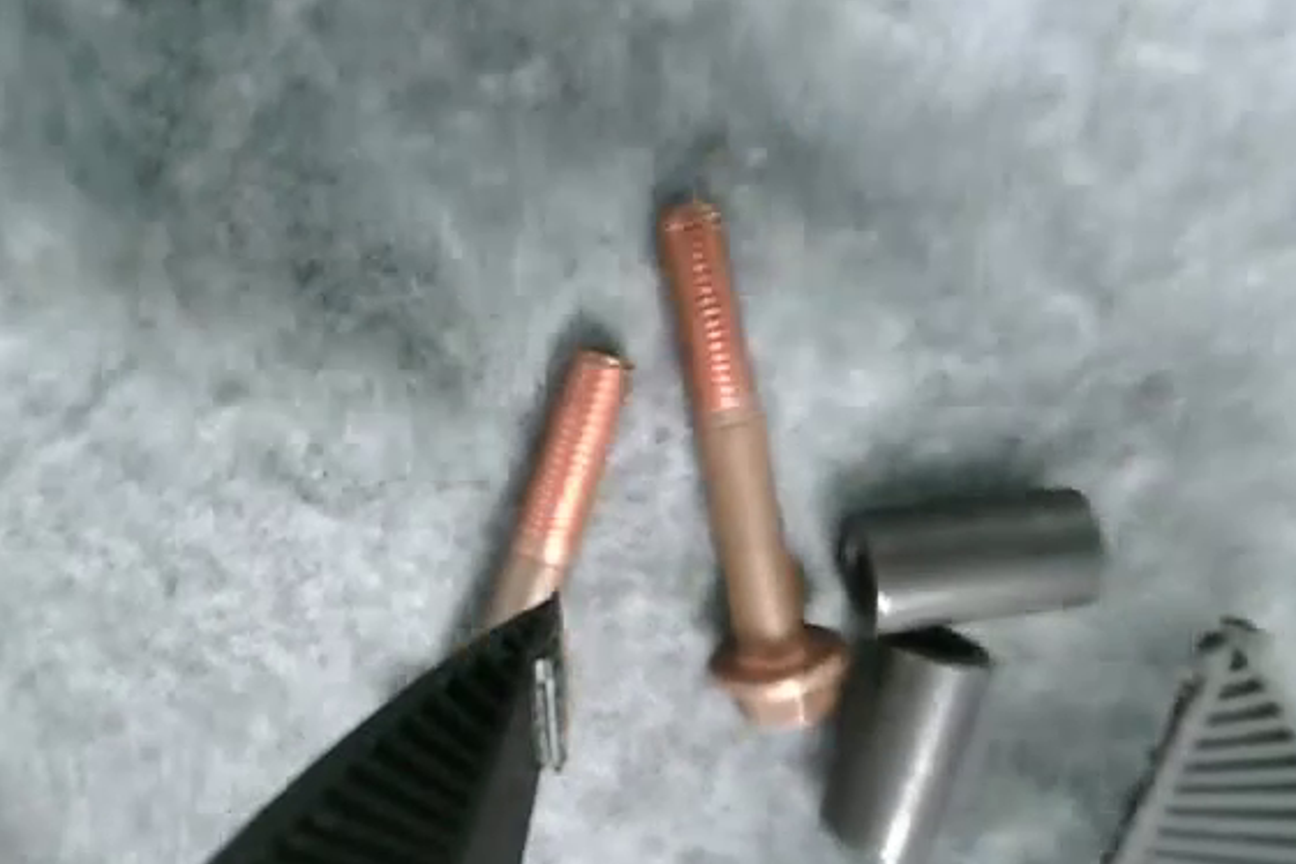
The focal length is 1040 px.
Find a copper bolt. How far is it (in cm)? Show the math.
Location: (781, 666)
Edge pixels: (658, 241), (797, 723)
Span in the image = sqrt((797 - 658)^2 + (723 - 241)^2) = 502 px
Real span: about 7.0 cm
Distance from the camera = focal length * real span / span in the image = 1040 * 7.0 / 502 = 14.5 cm
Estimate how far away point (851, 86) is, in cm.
13.8
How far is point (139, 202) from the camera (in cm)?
13.2
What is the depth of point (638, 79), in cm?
13.5
